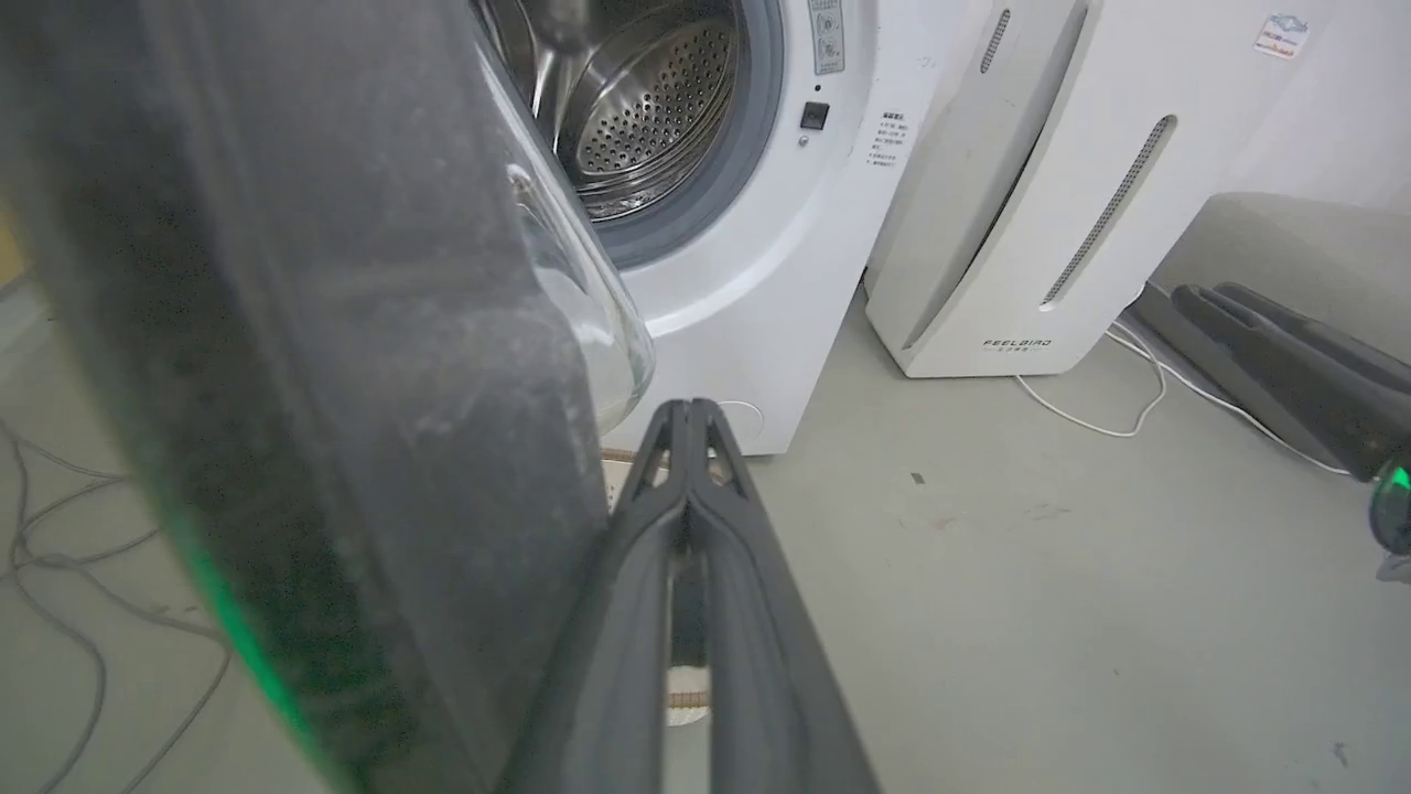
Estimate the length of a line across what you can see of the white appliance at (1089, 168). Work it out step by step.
Real span ~ 41.0 cm
Endpoints: (960, 88), (1184, 228)
Span in the image = sqrt((1184 - 960)**2 + (228 - 88)**2) = 264 px
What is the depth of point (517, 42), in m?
0.702
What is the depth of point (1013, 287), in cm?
84.1
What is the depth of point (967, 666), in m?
0.611
